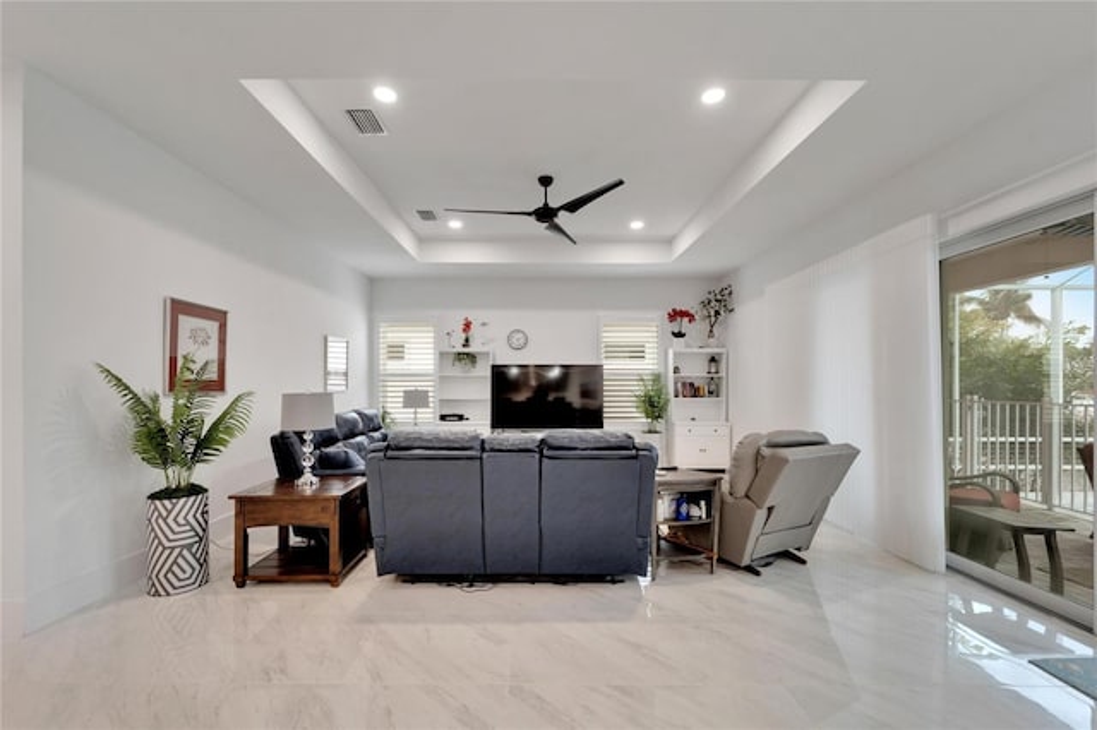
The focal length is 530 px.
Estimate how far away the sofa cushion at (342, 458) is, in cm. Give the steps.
Endpoints: (314, 461), (364, 460)
Real size: about 40.4 cm
Apparent size = sqrt((364 - 314)^2 + (461 - 460)^2) = 50 px
Depth = focal length * real size / apparent size = 530 * 40.4 / 50 = 428.2 cm
